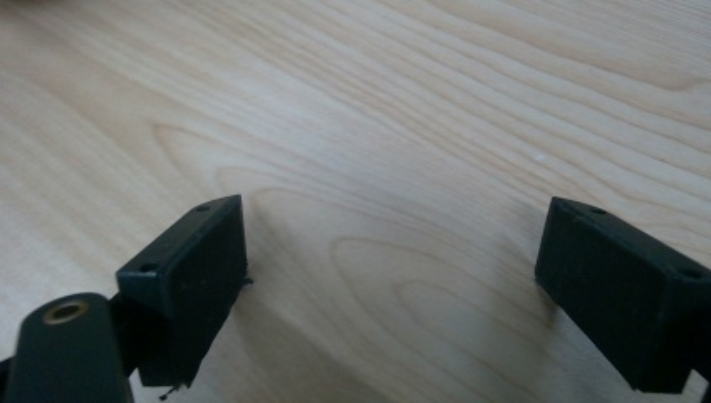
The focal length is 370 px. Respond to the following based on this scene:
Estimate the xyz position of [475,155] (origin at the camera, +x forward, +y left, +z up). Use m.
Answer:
(0.120, -0.040, 0.015)

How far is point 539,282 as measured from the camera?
3.99 inches

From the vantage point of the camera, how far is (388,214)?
11.1 centimetres

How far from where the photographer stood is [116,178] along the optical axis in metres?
0.117

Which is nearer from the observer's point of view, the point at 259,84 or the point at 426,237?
the point at 426,237

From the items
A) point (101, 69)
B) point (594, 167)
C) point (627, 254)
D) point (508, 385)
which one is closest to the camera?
point (627, 254)

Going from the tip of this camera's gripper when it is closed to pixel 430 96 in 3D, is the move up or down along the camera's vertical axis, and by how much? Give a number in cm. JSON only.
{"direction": "up", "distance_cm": 4.4}

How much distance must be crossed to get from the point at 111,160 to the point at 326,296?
0.085 meters

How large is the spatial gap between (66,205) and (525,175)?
14.6 cm

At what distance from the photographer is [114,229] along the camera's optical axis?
11.0 cm

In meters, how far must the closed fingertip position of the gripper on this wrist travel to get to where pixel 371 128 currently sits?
0.034

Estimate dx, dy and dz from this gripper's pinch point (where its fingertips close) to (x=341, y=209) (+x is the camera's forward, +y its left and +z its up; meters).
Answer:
(-0.001, 0.013, 0.004)

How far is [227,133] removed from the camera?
4.92 inches

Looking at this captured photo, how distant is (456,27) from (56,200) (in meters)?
0.157

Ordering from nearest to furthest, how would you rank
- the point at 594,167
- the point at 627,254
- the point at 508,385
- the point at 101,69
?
the point at 627,254, the point at 508,385, the point at 594,167, the point at 101,69

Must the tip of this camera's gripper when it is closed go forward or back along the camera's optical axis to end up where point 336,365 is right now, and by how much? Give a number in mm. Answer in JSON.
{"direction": "back", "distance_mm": 19}

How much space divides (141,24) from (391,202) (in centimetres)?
13.0

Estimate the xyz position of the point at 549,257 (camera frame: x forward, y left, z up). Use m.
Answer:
(0.086, -0.046, -0.013)

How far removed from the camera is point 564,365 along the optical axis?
93mm

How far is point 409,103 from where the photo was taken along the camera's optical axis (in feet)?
0.427

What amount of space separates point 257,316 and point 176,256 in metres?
0.041

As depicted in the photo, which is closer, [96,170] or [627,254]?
[627,254]

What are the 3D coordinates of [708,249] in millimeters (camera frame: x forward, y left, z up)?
(107, -104, -14)

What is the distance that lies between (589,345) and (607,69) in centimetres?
10.4

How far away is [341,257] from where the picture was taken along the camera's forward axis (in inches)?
4.14

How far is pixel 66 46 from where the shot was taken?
0.145 meters

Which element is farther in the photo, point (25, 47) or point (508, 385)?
point (25, 47)
